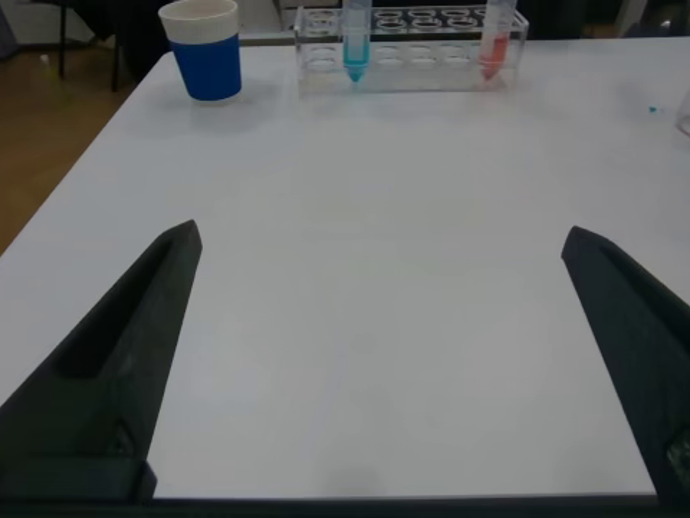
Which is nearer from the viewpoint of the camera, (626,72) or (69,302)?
(69,302)

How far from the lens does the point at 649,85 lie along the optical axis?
514mm

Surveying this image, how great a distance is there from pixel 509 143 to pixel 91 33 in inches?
118.14

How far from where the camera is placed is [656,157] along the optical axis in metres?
0.407

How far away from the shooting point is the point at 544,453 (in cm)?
22.2

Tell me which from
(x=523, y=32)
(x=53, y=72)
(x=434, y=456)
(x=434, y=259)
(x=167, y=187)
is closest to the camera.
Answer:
(x=434, y=456)

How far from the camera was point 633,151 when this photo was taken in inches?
16.38

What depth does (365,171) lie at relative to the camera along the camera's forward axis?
39.9 centimetres

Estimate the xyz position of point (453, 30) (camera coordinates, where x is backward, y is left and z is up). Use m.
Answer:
(-0.492, -0.115, 0.243)

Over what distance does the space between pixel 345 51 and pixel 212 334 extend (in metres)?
0.340

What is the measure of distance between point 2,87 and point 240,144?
8.613 feet

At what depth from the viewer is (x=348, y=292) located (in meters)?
0.300

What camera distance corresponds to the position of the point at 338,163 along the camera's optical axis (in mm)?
409

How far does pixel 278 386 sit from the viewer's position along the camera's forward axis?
25.1 cm

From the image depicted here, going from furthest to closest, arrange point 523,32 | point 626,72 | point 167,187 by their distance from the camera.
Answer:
point 626,72 → point 523,32 → point 167,187

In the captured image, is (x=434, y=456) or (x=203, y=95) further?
(x=203, y=95)

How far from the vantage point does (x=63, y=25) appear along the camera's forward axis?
2.375 metres

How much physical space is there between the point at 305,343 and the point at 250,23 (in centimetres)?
201.2

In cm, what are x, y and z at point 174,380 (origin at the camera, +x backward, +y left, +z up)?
(-25.4, 9.4, -6.7)

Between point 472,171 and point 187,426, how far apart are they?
0.967ft

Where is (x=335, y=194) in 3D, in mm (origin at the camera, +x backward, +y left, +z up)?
(-375, 8, 52)

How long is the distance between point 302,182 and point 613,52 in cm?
46.8

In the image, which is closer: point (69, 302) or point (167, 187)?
point (69, 302)
